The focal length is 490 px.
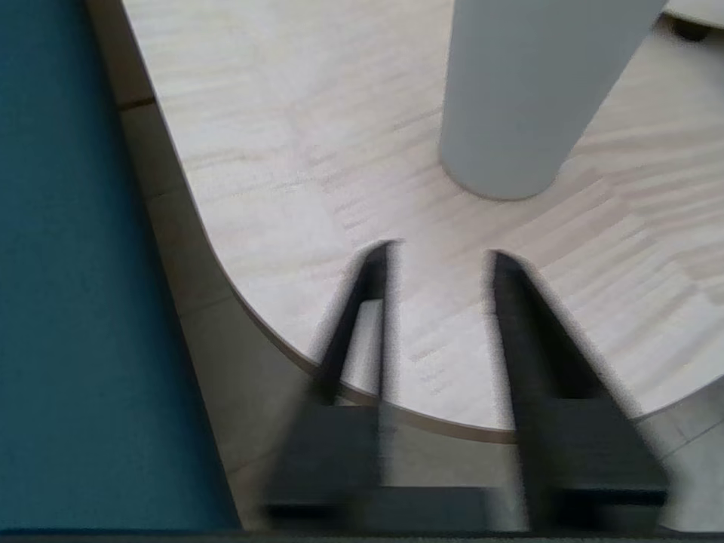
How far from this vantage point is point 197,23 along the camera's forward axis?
0.292m

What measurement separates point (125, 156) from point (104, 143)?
27 mm

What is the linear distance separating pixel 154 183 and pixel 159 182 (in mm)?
13

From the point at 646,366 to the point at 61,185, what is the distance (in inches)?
24.18

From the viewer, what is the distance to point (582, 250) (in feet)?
0.715

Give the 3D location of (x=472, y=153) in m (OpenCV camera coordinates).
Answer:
(0.048, -0.051, 0.210)

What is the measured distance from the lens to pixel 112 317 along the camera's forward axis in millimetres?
504

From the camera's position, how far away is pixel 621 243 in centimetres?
22.1

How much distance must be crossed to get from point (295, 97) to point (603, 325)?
18.8cm

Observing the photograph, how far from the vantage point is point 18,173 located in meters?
0.590

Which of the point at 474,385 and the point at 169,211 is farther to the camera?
the point at 169,211

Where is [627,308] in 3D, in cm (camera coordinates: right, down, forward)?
(11.4, 1.6, 20.2)

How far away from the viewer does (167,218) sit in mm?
1145

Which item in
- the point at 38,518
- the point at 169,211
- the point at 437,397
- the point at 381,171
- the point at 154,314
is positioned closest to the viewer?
the point at 437,397

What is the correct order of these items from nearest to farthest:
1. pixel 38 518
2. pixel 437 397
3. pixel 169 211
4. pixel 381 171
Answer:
pixel 437 397
pixel 381 171
pixel 38 518
pixel 169 211

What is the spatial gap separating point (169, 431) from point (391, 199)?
37.0cm

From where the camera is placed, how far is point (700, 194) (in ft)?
0.789

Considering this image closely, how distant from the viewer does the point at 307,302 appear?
0.196 m

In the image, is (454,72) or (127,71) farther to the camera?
(127,71)

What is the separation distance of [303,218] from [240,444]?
773mm

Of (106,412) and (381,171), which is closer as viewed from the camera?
(381,171)

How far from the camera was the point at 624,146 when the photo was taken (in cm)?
25.7

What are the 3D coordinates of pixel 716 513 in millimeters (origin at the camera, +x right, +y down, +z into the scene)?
(648, 443, 845)
